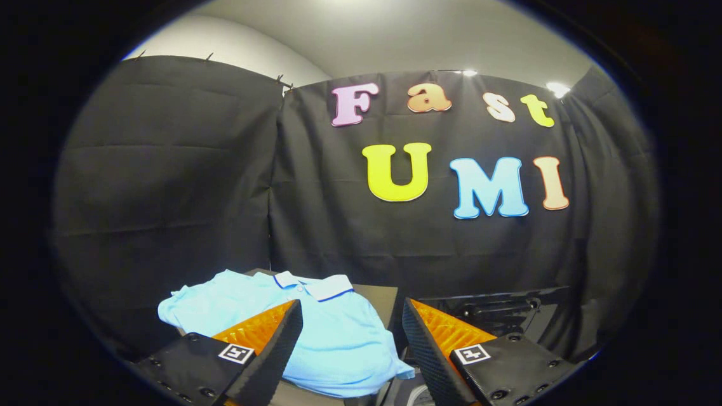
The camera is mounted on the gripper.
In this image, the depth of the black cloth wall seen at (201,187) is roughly 664 millimetres.
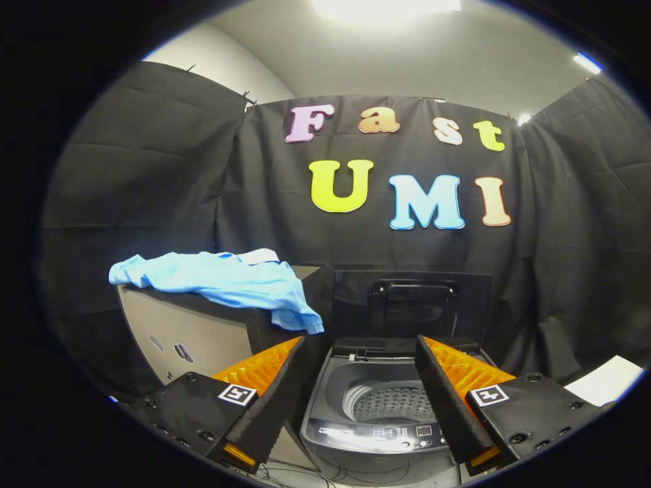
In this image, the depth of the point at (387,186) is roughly 1010 millimetres.
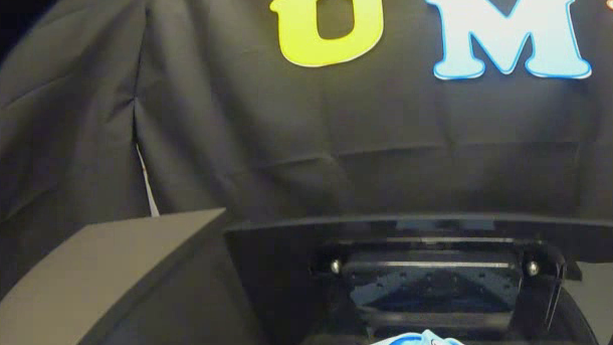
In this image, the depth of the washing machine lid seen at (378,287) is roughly 252 millimetres.
